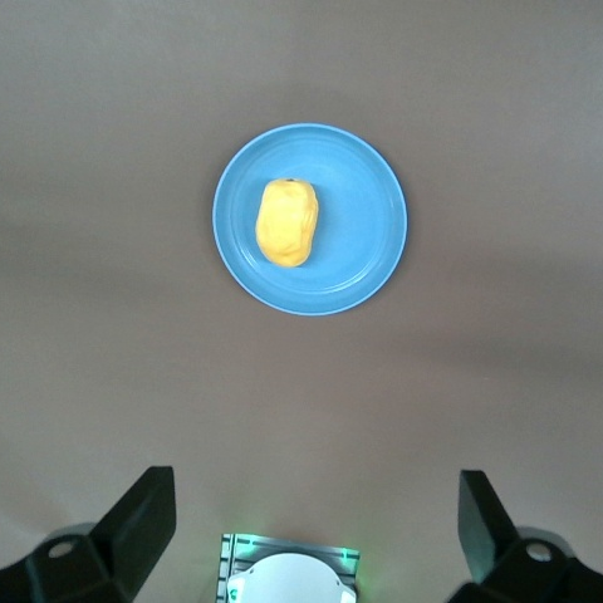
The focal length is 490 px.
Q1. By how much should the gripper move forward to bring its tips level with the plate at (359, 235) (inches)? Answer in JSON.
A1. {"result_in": 14.4}

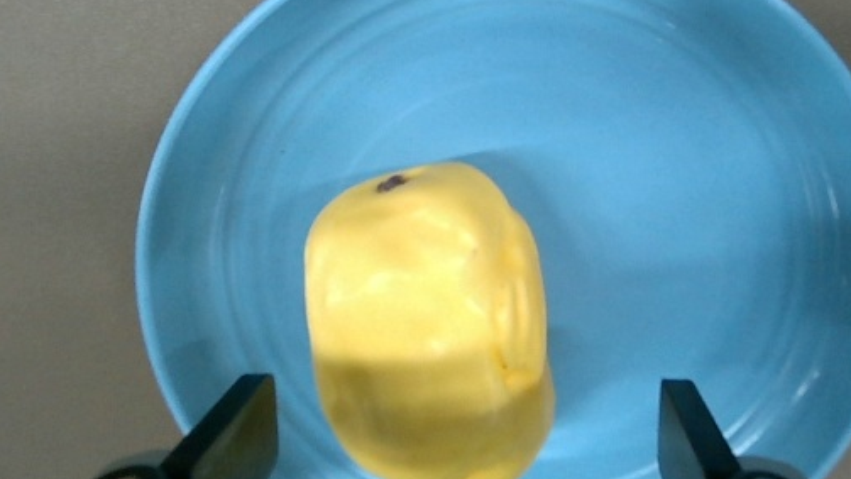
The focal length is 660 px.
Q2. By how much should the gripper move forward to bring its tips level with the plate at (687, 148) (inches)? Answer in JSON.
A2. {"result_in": 0.8}

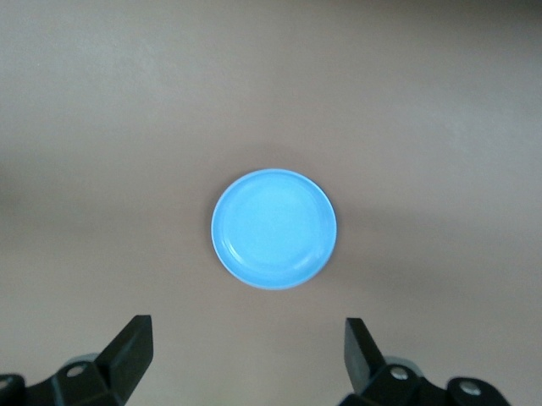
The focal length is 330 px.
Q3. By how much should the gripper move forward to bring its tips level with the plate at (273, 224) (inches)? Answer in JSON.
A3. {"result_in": 14.6}

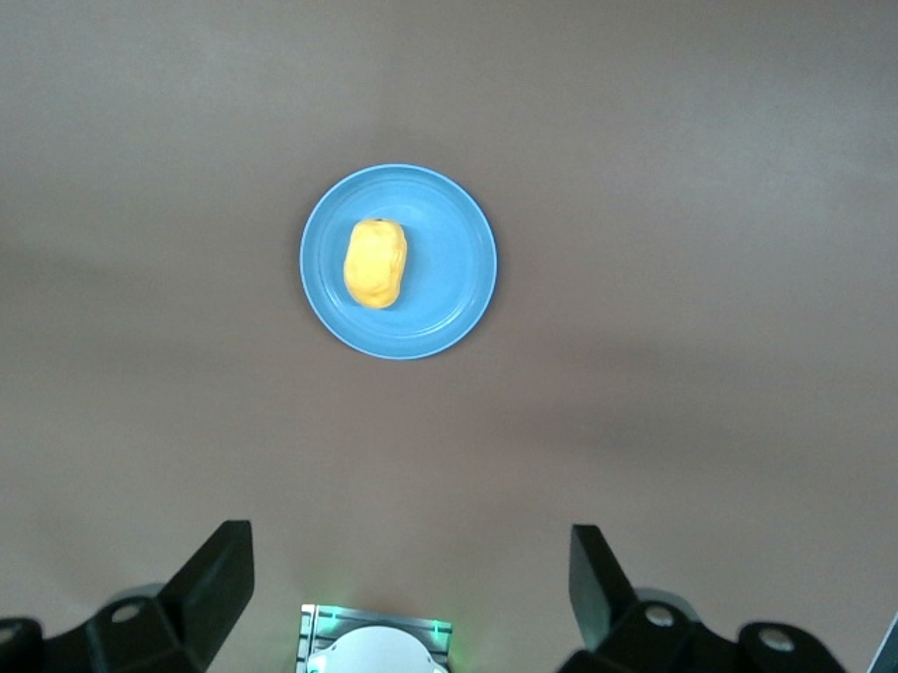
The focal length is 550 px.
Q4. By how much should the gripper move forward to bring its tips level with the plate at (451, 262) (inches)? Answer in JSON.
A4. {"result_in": 16.3}

